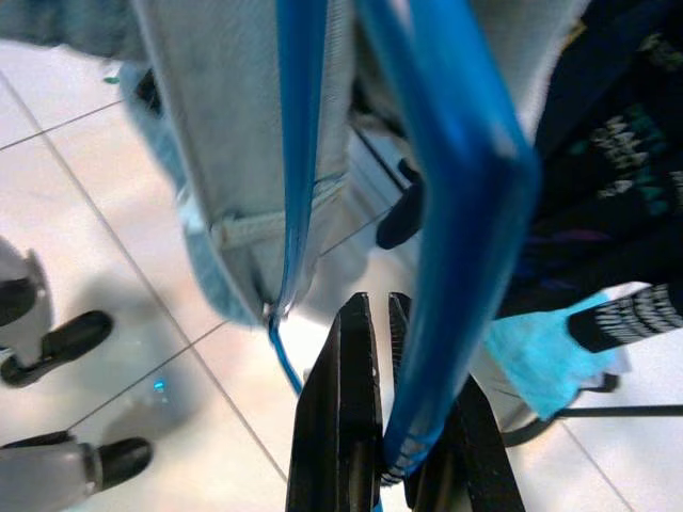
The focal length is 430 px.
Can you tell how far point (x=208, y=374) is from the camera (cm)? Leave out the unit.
81.7
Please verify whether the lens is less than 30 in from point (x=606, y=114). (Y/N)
Y
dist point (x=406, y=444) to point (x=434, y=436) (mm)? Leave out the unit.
5
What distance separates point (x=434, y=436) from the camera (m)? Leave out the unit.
0.063
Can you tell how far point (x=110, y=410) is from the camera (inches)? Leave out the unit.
30.3
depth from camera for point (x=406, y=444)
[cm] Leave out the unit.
6.4
